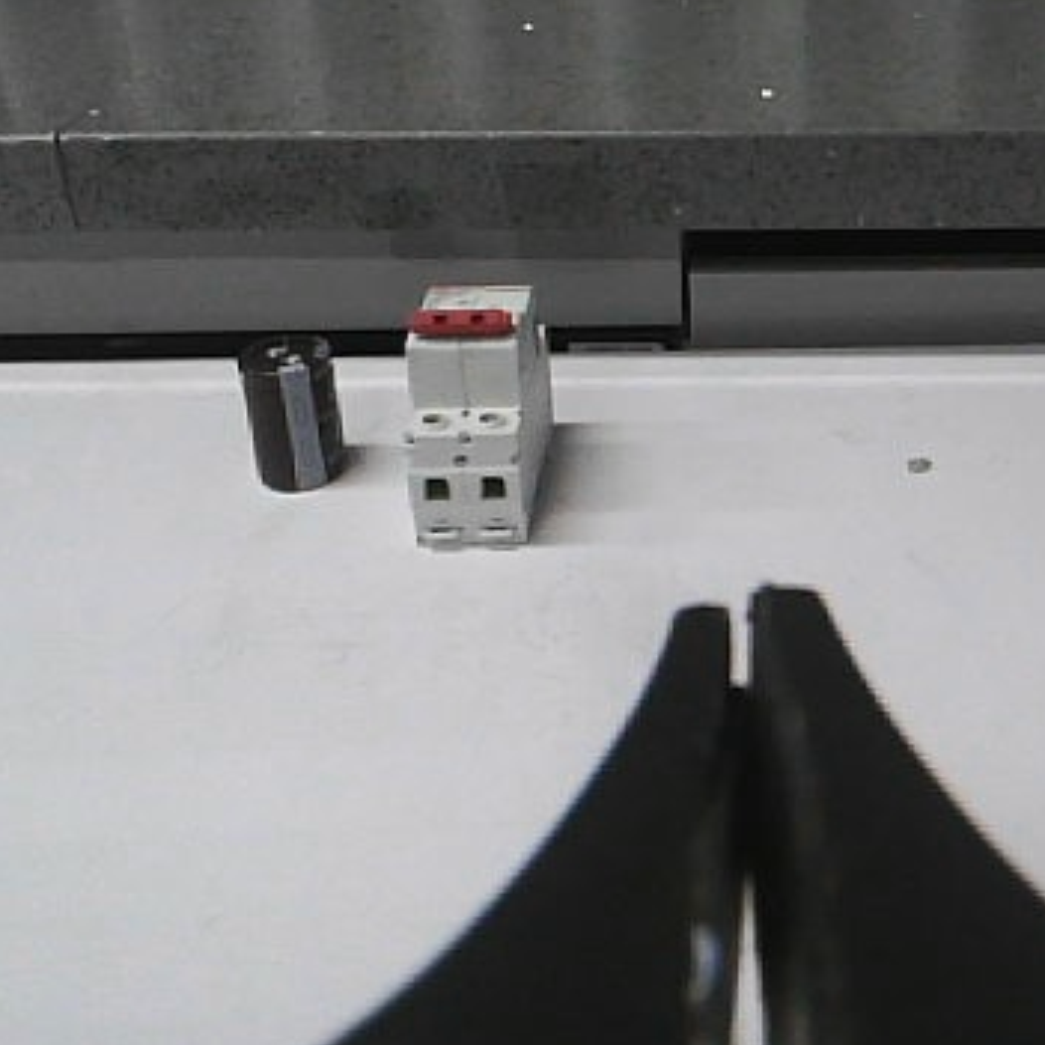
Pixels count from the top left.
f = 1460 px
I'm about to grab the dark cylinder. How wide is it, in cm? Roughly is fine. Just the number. 3
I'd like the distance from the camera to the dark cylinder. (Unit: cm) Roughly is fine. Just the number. 48
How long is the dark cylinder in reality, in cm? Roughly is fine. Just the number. 5
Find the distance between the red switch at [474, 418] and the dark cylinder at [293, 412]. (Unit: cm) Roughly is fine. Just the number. 7
